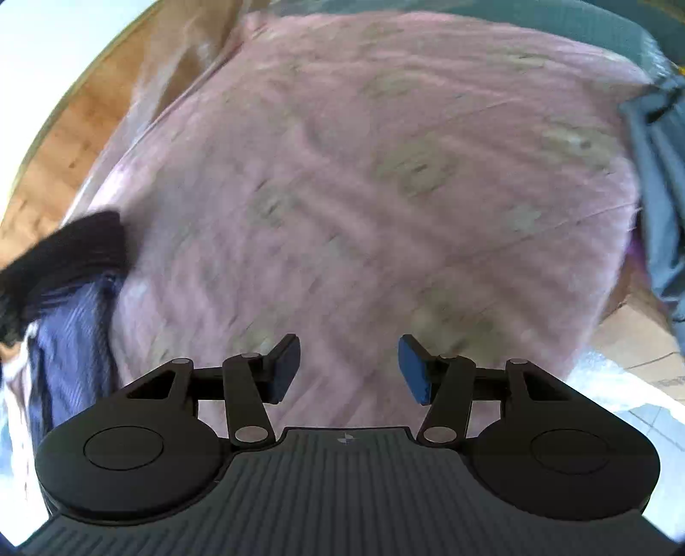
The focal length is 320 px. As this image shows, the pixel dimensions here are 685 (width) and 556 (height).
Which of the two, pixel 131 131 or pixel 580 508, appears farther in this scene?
pixel 131 131

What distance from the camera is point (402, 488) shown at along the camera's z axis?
46 mm

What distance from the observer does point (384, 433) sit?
62 millimetres

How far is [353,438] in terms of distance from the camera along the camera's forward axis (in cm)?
6.1

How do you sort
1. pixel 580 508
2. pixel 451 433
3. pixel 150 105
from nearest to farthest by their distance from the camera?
pixel 580 508, pixel 451 433, pixel 150 105

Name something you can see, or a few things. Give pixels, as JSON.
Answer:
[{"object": "pink sheet", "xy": [364, 171]}, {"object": "blue shirt", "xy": [73, 325]}]

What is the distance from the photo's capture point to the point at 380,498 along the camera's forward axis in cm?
4.4

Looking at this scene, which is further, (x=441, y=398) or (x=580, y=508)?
(x=441, y=398)

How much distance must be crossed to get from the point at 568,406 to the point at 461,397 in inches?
1.12

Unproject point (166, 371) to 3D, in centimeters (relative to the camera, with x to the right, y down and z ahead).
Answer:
(-5.7, 2.3, 8.5)

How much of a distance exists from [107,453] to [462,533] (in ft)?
0.221

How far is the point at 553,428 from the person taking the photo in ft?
0.179

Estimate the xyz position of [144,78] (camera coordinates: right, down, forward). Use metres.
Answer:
(-0.437, -0.464, 0.448)

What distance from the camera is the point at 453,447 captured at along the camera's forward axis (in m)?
0.057

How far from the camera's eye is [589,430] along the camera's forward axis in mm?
52

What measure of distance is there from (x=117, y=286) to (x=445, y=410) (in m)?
0.464

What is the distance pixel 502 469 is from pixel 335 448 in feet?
0.106

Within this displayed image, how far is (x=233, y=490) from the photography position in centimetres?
4.4
